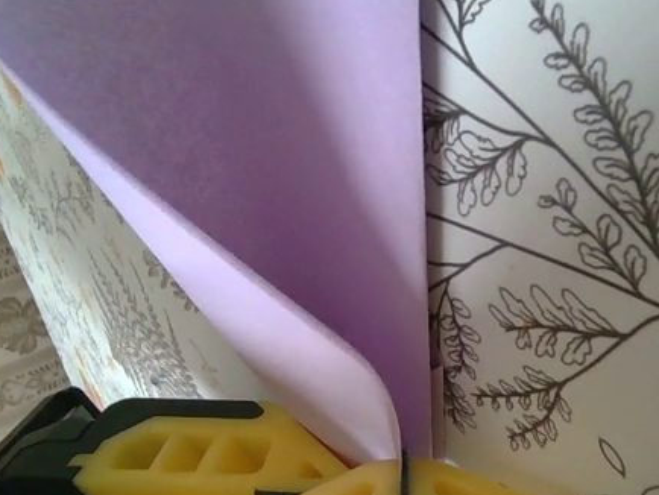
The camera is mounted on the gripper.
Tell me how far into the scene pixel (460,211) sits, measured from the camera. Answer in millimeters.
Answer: 74
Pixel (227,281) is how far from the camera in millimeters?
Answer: 91
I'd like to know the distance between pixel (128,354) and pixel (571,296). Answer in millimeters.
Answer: 283
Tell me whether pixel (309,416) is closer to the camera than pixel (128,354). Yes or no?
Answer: yes
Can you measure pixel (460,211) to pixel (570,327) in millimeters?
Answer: 19
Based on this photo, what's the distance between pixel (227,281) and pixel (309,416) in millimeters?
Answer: 34
